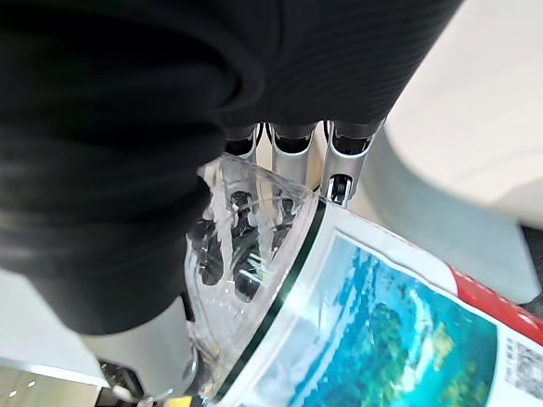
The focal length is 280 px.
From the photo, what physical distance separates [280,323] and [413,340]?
4.1cm

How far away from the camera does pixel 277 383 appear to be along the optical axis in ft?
0.266

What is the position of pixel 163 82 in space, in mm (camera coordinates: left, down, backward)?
(16, -18, -43)

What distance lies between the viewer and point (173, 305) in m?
0.068

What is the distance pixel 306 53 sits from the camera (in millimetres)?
56

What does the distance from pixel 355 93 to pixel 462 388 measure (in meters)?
0.091

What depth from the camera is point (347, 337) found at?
8.3 cm

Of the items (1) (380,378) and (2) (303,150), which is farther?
(2) (303,150)

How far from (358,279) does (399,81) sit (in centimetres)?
5.7

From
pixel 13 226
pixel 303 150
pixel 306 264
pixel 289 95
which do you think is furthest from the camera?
pixel 303 150

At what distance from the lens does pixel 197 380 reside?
0.270 feet

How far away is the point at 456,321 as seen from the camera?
0.086m

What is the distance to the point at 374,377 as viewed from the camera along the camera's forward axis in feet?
0.266

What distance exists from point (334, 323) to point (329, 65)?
7.0 centimetres

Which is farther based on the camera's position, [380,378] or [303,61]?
[380,378]

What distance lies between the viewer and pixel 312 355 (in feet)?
0.267

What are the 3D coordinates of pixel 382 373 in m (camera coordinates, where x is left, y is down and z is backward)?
(-0.033, 0.051, -0.081)
